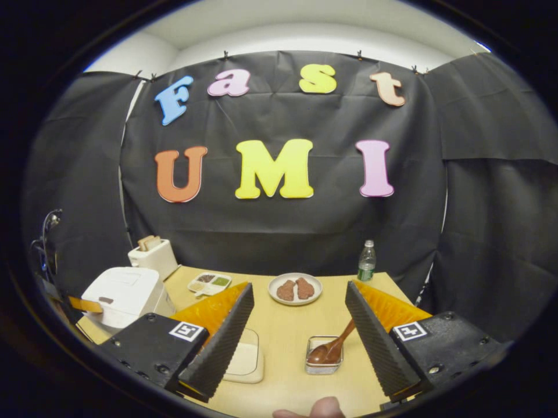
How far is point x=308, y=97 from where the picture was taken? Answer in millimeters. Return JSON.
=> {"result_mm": 802}
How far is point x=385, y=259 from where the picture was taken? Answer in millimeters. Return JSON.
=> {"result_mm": 832}
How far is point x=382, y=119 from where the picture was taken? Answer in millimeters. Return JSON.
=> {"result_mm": 781}
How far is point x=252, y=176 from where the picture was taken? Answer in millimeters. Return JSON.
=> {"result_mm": 865}
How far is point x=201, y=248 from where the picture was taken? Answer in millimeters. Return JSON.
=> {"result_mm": 875}
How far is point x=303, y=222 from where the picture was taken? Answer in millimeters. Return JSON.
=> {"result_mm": 853}
